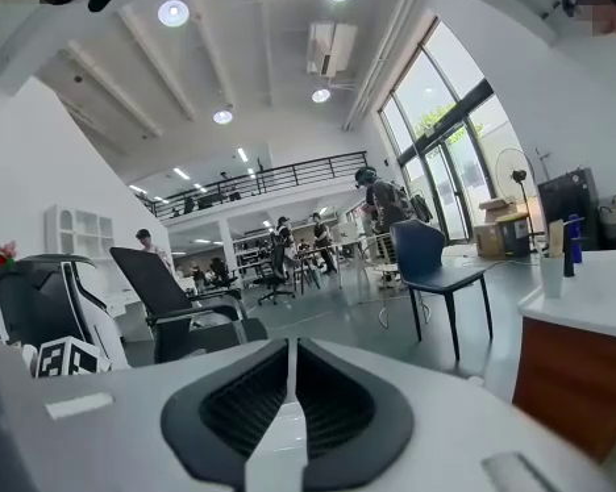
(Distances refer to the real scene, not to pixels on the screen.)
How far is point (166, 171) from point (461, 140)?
25.597 feet

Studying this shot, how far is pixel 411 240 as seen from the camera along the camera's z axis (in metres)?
1.275

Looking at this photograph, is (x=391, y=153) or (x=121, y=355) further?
(x=391, y=153)

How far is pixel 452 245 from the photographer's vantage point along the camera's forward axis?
13.076ft

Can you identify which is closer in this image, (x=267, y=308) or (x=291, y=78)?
(x=267, y=308)

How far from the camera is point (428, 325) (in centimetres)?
131.4

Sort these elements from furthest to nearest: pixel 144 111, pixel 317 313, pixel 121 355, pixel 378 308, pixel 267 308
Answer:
pixel 144 111
pixel 267 308
pixel 317 313
pixel 378 308
pixel 121 355

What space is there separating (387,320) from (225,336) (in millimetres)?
1320

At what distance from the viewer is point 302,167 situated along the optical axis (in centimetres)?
574.1

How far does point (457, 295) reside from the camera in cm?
164.0

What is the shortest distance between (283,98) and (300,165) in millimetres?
2167

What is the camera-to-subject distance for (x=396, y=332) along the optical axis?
1378 mm

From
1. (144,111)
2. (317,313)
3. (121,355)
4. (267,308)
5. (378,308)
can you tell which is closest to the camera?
(121,355)

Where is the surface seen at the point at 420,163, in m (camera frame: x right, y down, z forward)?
(2.687, -1.924, 4.226)

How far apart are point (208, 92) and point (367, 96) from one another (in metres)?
4.388

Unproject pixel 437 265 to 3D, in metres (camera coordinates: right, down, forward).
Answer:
(0.902, 0.134, 1.267)

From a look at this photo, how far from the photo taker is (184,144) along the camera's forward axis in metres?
5.097

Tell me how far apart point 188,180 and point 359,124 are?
5.814 meters

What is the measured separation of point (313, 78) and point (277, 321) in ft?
19.952

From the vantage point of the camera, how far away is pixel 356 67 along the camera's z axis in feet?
13.588

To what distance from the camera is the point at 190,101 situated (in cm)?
439.0

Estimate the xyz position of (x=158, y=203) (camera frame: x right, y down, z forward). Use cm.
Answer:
(-487.9, -140.6, 544.0)

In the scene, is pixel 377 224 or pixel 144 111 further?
pixel 144 111
